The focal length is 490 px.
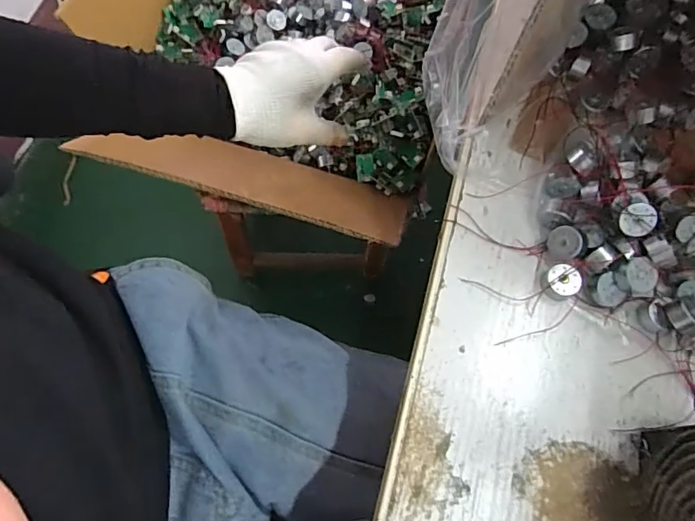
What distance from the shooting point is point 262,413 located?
38.2 cm

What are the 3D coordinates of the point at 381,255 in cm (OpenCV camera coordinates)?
(6.9, -1.0, 100.7)

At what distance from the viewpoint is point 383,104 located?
0.537 metres

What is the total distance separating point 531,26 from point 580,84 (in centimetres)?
13.5

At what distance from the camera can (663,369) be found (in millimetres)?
335

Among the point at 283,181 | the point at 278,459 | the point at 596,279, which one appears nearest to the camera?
the point at 596,279

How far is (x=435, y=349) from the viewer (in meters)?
0.336

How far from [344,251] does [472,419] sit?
68.6cm

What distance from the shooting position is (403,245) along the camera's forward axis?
982 millimetres

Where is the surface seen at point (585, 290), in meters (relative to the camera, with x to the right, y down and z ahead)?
(0.168, 0.021, 0.350)

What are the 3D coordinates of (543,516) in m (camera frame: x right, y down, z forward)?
(0.119, 0.156, 0.301)

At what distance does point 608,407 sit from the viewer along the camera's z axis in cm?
32.7

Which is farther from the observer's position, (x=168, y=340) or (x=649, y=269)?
(x=168, y=340)

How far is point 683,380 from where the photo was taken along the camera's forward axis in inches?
13.25

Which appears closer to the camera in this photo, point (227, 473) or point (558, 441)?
point (558, 441)

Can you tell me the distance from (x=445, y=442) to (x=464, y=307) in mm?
92

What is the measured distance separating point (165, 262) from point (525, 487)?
0.324 meters

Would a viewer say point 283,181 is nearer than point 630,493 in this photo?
No

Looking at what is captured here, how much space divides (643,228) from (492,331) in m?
0.124

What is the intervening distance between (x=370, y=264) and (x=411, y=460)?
2.360 ft

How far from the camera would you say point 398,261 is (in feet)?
3.294

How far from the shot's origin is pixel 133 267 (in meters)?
0.425

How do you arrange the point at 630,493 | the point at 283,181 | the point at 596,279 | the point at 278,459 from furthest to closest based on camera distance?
1. the point at 283,181
2. the point at 278,459
3. the point at 596,279
4. the point at 630,493
